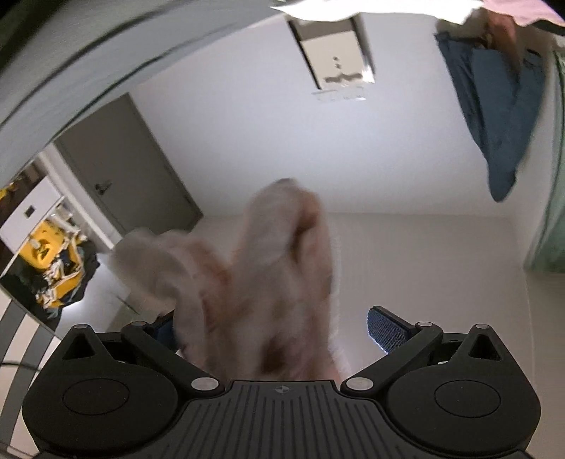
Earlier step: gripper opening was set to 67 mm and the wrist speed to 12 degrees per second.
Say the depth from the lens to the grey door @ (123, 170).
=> around 199 centimeters
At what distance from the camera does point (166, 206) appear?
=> around 250 centimeters
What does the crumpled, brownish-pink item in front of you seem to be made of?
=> It seems to be made of soft fabric.
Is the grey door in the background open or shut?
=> Shut
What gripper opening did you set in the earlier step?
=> The gripper opening was set to 67 mm.
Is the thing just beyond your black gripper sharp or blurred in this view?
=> It is blurred, while the wall behind it looks clearer.
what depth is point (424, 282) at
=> around 150 centimeters
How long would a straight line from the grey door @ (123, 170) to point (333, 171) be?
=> around 179 centimeters
